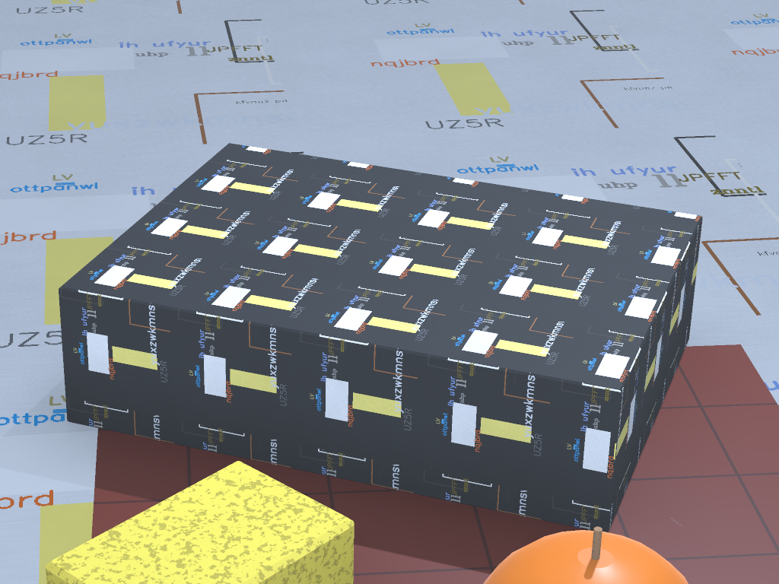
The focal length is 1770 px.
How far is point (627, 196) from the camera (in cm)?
94.6
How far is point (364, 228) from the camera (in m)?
0.75
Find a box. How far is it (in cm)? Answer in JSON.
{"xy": [389, 330], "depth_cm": 66.9}
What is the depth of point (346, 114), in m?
1.05
